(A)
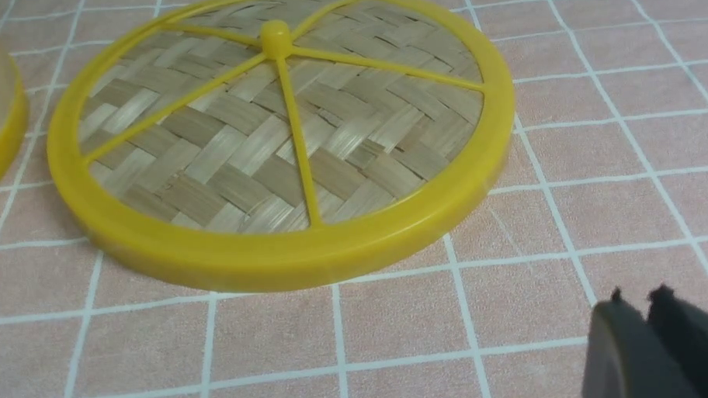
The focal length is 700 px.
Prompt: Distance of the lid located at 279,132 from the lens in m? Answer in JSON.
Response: {"estimate_m": 0.317}

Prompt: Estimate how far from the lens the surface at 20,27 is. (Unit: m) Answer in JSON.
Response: {"estimate_m": 0.445}

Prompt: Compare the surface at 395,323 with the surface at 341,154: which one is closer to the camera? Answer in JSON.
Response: {"estimate": "surface at 395,323"}

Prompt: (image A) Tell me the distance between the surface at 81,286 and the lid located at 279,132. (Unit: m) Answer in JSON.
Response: {"estimate_m": 0.105}

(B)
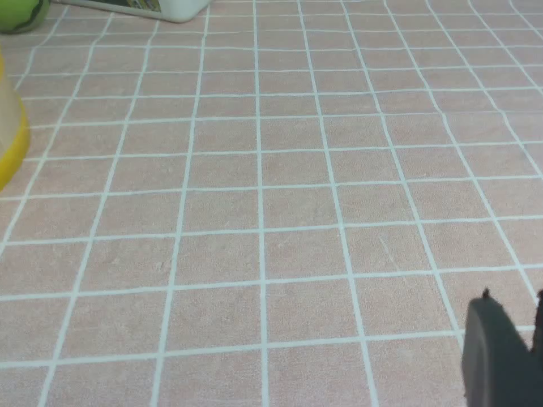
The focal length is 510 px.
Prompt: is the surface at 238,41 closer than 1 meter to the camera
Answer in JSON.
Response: {"estimate": true}

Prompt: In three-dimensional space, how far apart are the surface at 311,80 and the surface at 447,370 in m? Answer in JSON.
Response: {"estimate_m": 0.284}

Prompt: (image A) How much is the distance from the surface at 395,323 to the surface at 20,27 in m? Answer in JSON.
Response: {"estimate_m": 0.326}

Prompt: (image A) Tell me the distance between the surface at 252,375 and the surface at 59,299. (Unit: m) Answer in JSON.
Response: {"estimate_m": 0.090}

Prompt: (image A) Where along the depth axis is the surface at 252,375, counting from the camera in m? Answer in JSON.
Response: {"estimate_m": 0.254}

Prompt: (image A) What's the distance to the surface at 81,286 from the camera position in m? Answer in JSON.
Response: {"estimate_m": 0.288}

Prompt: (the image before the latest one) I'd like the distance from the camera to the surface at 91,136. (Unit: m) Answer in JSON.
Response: {"estimate_m": 0.326}

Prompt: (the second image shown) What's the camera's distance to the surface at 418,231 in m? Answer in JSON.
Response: {"estimate_m": 0.304}

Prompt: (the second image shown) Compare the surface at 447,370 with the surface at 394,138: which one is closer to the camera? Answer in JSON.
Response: {"estimate": "surface at 447,370"}

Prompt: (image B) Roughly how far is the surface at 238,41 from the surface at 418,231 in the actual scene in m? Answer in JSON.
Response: {"estimate_m": 0.291}

